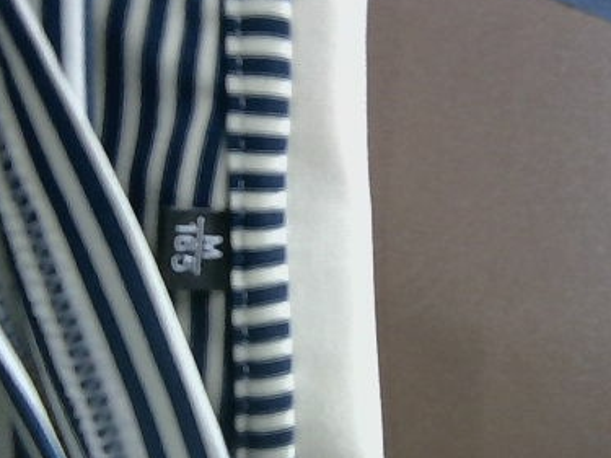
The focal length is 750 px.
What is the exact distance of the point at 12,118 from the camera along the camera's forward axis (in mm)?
139

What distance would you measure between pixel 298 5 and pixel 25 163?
0.205 ft

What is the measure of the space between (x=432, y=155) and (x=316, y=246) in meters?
0.037

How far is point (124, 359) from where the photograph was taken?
141 millimetres

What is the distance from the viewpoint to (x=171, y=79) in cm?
15.1

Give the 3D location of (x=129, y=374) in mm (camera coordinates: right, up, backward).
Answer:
(-32, -27, -141)

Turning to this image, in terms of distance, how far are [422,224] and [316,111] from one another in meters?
0.037

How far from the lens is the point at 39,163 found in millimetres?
139

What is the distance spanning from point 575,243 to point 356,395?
0.237ft

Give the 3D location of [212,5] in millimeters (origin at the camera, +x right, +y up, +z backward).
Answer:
(-18, 44, -154)

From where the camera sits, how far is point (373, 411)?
0.164 metres

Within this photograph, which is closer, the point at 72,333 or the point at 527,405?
the point at 72,333

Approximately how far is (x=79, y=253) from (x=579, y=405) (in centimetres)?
13.0

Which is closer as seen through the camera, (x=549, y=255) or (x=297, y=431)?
(x=297, y=431)

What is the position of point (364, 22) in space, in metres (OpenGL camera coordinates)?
(0.013, 0.045, -0.164)

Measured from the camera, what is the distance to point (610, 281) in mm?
193

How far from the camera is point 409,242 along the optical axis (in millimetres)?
173

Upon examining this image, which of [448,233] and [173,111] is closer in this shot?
[173,111]

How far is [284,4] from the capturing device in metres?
0.156

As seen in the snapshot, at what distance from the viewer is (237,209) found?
0.153 metres

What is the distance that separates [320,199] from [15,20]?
6.6cm
